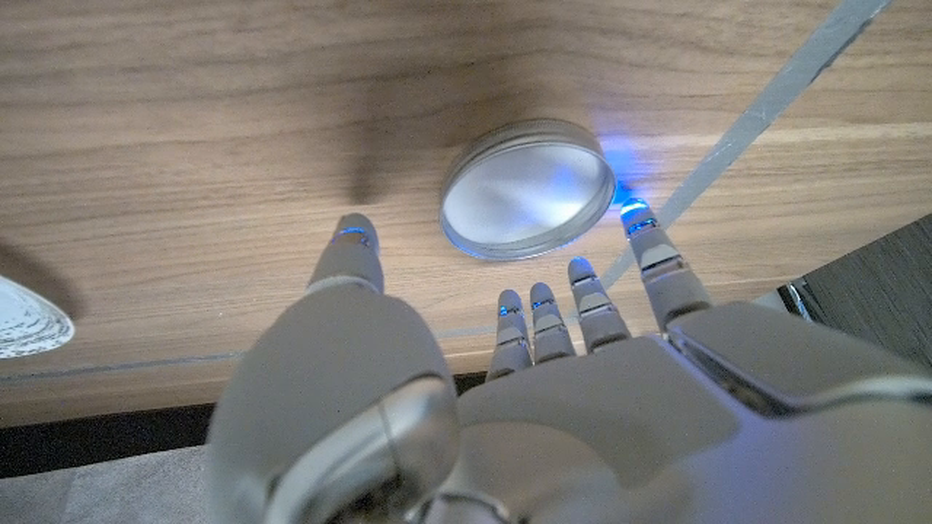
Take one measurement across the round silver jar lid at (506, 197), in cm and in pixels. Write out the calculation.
Real span ≈ 8.2 cm
Edges: (441, 227), (603, 155)
Apparent span = sqrt((603 - 441)^2 + (227 - 155)^2) = 177 px
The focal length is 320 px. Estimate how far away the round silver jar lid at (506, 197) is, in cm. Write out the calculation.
Distance from the camera = focal length * real span / apparent span = 320 * 8.2 / 177 = 14.8 cm
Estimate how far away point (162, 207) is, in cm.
15.0
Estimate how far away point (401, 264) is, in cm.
21.8
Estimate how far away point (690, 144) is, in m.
0.15
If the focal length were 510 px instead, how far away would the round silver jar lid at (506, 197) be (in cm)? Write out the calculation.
Distance from the camera = focal length * real span / apparent span = 510 * 8.2 / 177 = 23.6 cm
